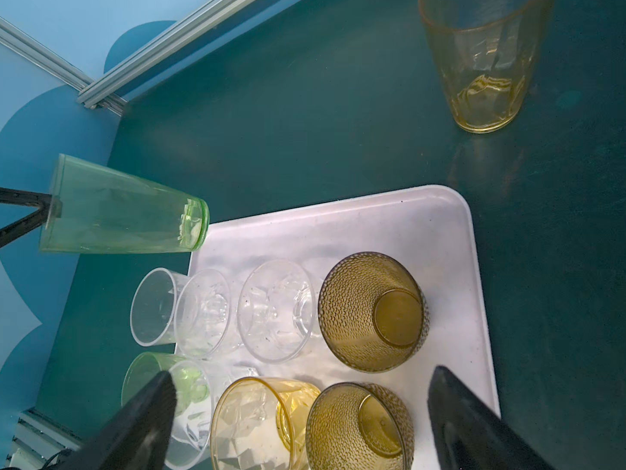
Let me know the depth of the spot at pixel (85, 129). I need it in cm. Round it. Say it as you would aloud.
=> Sixty-nine centimetres
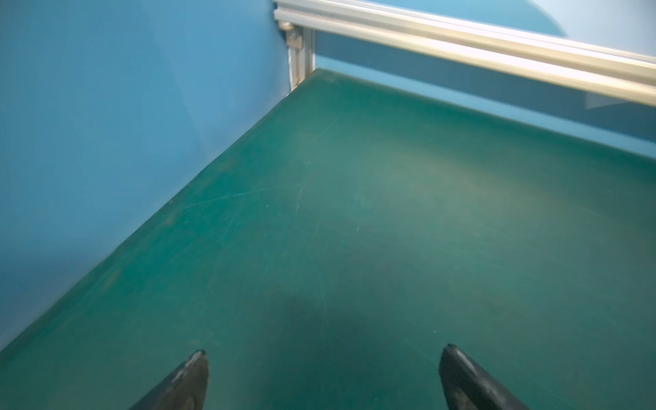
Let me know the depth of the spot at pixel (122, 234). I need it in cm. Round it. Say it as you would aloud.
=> Twenty-two centimetres
